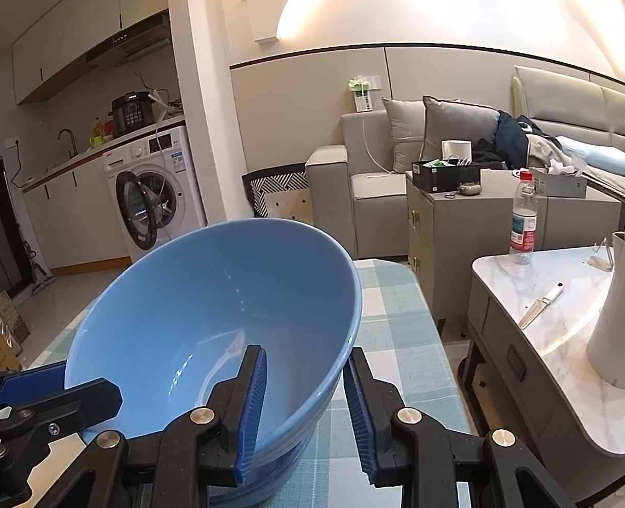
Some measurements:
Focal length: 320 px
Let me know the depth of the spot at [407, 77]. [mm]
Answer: 1786 millimetres
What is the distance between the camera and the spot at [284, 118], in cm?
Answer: 199.3 centimetres
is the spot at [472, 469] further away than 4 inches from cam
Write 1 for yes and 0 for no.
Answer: 0
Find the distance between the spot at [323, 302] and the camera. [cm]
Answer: 16.9 centimetres
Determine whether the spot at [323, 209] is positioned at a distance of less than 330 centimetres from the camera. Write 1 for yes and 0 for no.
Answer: 1
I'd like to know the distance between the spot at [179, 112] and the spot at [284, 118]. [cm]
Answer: 70.3 centimetres
